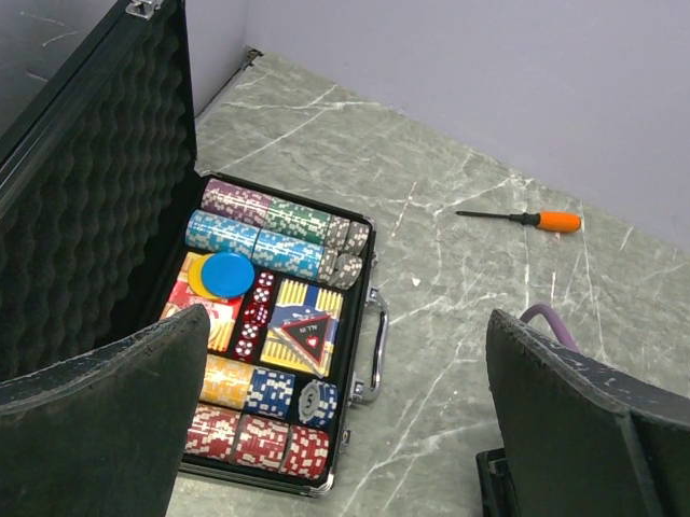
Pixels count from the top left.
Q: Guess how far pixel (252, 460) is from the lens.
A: Roughly 38.0 centimetres.
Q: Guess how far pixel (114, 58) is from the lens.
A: Roughly 29.1 centimetres.
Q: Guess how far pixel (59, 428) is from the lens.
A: Roughly 7.8 centimetres.
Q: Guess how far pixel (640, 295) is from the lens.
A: Roughly 63.9 centimetres.
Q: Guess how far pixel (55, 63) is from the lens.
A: Roughly 36.0 centimetres.
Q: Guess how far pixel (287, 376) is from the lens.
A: Roughly 41.9 centimetres.
